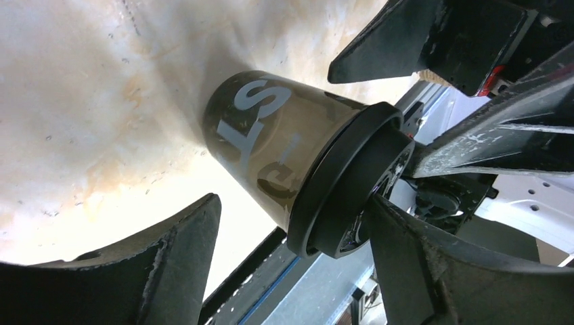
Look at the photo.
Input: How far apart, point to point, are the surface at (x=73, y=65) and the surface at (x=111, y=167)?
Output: 0.055 m or so.
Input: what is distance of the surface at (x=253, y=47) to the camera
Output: I'd estimate 0.189 m.
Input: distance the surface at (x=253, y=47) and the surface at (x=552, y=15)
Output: I get 0.155 m.
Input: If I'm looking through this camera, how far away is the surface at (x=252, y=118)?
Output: 0.153 m from the camera.
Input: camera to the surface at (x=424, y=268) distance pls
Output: The depth is 0.083 m.
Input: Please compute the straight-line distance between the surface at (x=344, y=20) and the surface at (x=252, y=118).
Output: Around 0.149 m.
